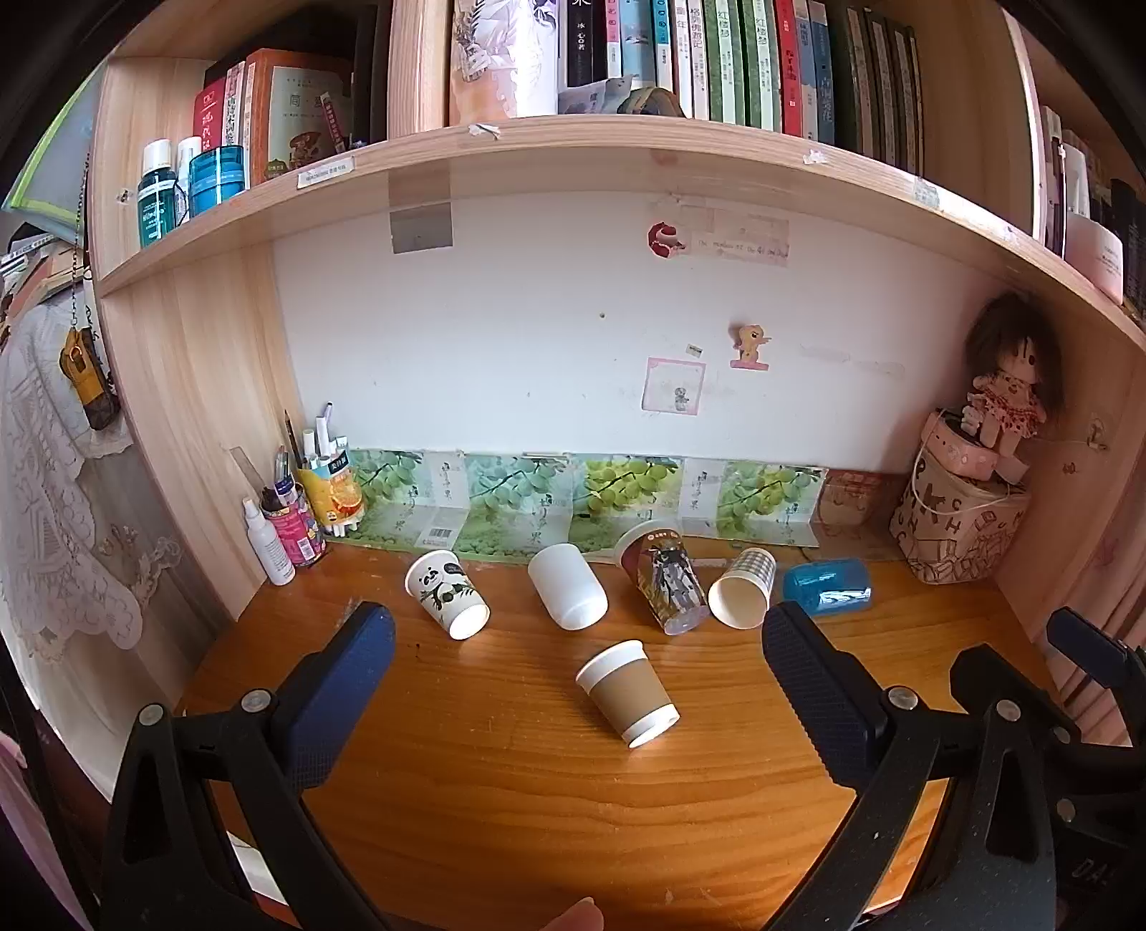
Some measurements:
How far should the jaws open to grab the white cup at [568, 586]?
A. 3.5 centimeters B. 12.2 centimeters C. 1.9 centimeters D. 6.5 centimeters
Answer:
D
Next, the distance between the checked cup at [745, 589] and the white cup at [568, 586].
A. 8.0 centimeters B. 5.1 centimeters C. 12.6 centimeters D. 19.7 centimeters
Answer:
D
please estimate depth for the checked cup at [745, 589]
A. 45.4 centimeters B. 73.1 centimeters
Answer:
A
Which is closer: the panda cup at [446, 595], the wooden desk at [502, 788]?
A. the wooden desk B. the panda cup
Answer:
A
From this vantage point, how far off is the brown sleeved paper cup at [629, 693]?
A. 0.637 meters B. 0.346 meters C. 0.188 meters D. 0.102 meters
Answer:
B
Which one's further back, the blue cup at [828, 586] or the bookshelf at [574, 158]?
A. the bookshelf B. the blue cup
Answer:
B
